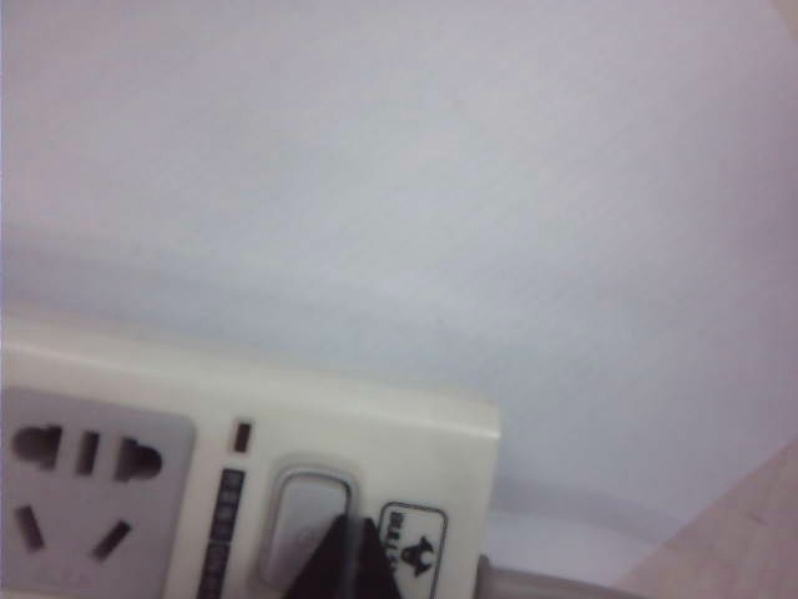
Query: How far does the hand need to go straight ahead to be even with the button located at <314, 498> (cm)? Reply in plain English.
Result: Depth-wise, along the approach, the button located at <314, 498> lies in front of the fingers by 0.8 centimetres.
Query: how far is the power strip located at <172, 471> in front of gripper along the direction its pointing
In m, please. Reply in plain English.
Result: The remaining forward travel before the fingers are even with the power strip located at <172, 471> is 0.008 metres.
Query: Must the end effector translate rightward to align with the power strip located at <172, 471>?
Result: no
